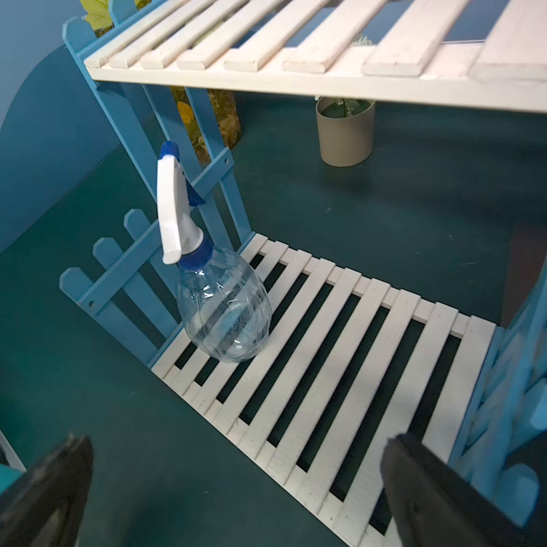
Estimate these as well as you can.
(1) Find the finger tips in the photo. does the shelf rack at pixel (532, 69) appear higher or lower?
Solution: higher
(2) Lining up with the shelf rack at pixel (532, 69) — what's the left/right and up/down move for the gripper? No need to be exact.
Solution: 8 cm to the right, 10 cm up
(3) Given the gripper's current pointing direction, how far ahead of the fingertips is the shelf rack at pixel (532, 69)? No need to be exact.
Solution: 4 cm
